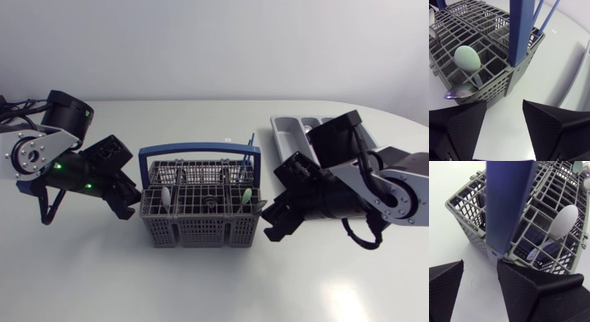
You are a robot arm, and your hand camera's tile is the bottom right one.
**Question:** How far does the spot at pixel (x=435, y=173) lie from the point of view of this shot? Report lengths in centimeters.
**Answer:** Looks like 28.5 cm.

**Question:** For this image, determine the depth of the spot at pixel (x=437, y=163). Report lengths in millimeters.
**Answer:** 310 mm, roughly.

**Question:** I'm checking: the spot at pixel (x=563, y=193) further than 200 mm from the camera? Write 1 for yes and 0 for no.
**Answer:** 0

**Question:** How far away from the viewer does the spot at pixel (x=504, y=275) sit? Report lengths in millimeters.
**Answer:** 92 mm, roughly.

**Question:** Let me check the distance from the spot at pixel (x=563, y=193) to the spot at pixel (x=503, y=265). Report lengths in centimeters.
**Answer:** Estimated: 12.1 cm.

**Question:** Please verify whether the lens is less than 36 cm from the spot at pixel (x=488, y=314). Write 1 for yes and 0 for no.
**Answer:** 1

